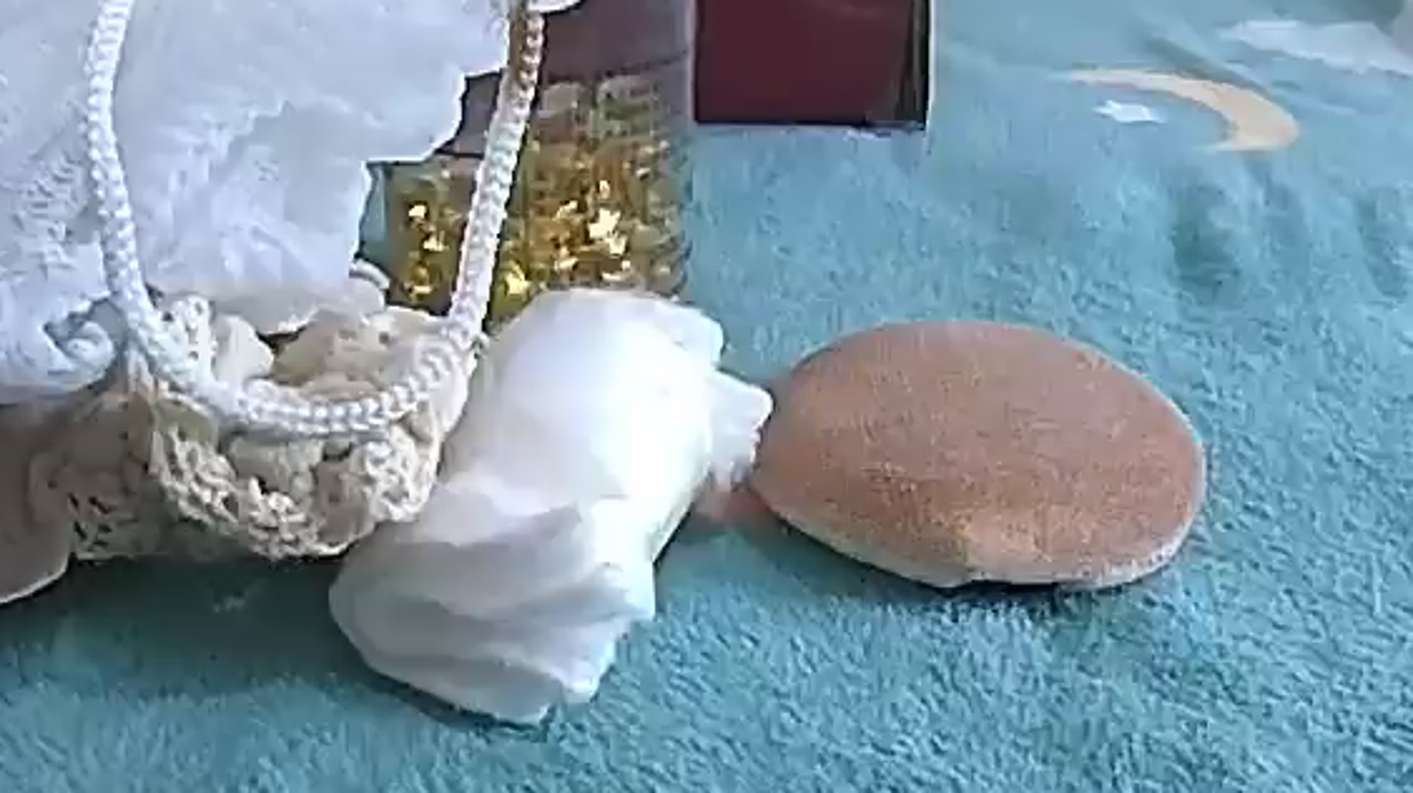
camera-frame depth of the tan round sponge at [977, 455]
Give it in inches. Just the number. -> 6.6
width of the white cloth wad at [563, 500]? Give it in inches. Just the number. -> 0.9
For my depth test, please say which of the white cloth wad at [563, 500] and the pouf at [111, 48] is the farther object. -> white cloth wad
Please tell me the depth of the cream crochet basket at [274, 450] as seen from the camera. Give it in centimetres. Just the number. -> 13.5
